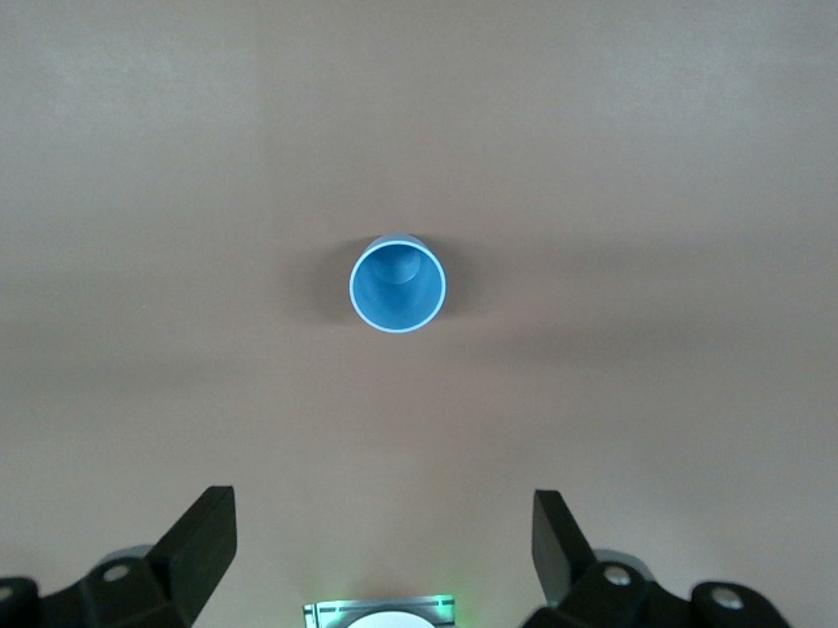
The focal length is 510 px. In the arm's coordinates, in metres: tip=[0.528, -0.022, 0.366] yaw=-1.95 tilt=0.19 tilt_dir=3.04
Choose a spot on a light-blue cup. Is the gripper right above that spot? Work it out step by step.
Light-blue cup: pixel (397, 284)
Where the gripper would land: (389, 269)
Offset right in the picture ≈ 0.007 m
Offset up in the picture ≈ -0.015 m
Picture right, in the arm's axes = (cos(yaw), sin(yaw)) = (cos(-1.95), sin(-1.95)) = (-0.370, -0.929)
Picture up, in the arm's axes = (-sin(yaw), cos(yaw)) = (0.929, -0.370)
Move = offset right × picture right + offset up × picture up = 0.007 × (-0.370, -0.929) + (-0.015) × (0.929, -0.370) = (-0.017, -0.001) m
New position = tip + move = (0.528, -0.022) + (-0.017, -0.001) = (0.511, -0.023) m
Length of the move = √((-0.017)² + (-0.001)²) = 0.017 m
Lined up (within 0.02 m)? 0.017 < 0.02, so yes
